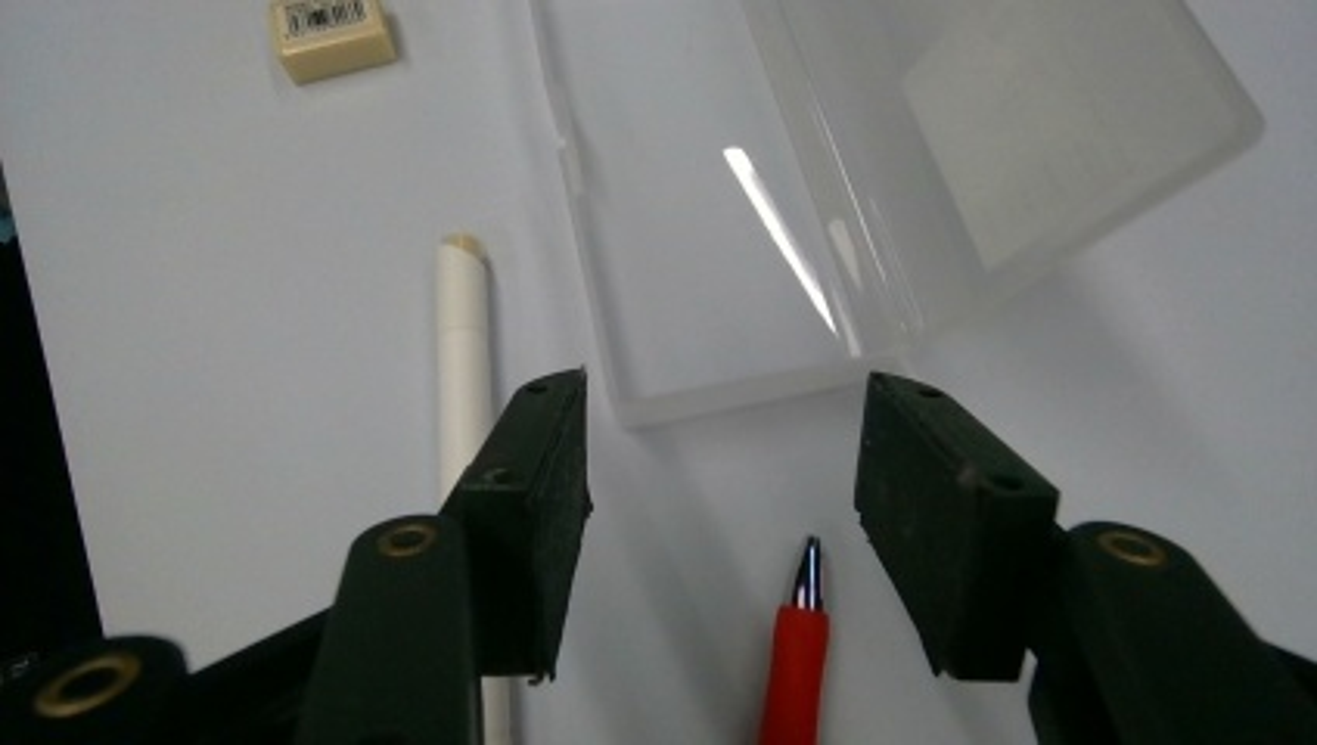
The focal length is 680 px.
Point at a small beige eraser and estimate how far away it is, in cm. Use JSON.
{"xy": [333, 35], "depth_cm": 20.0}
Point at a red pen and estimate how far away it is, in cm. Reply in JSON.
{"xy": [799, 659], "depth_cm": 14.0}
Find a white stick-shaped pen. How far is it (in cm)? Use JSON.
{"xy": [464, 349], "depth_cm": 16.5}
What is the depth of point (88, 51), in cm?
21.3
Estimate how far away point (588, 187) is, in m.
0.195
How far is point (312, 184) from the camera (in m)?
0.195
